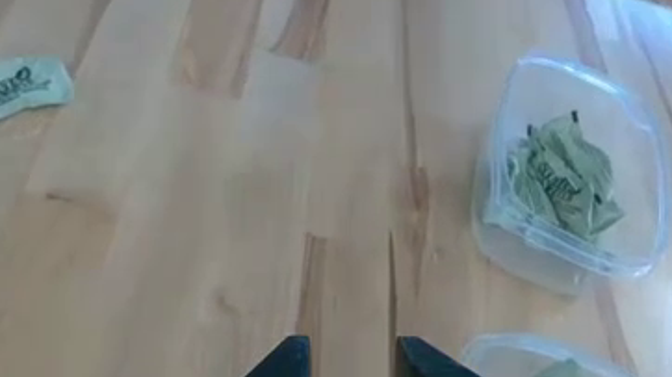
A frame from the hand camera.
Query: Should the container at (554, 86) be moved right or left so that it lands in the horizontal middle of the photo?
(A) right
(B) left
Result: B
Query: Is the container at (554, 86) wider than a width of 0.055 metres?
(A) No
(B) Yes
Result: B
